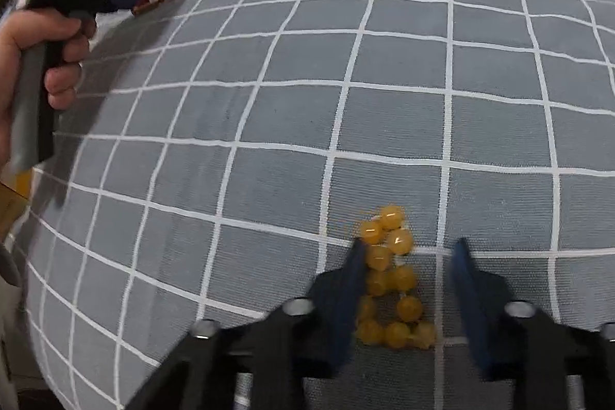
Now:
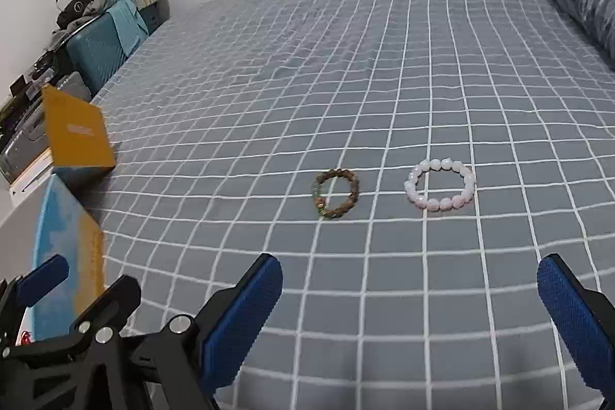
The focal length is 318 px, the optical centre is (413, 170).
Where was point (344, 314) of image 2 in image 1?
[249, 57]
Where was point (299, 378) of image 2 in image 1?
[172, 141]
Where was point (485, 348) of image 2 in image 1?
[434, 109]
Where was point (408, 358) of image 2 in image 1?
[313, 109]
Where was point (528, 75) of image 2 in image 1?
out of view
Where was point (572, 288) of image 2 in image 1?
on the gripper
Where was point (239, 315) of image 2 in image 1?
on the gripper
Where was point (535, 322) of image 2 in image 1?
[517, 91]
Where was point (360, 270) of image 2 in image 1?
[286, 13]
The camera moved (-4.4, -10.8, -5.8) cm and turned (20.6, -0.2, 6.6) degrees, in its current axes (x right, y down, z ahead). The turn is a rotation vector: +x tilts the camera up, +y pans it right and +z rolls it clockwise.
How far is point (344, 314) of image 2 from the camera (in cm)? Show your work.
Same point in image 1: (249, 57)
Lens distortion: too large to triangulate
Depth ≈ 22.7 cm
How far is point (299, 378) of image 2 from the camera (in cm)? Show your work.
Same point in image 1: (172, 141)
Lens distortion: too large to triangulate
Depth ≈ 18.9 cm
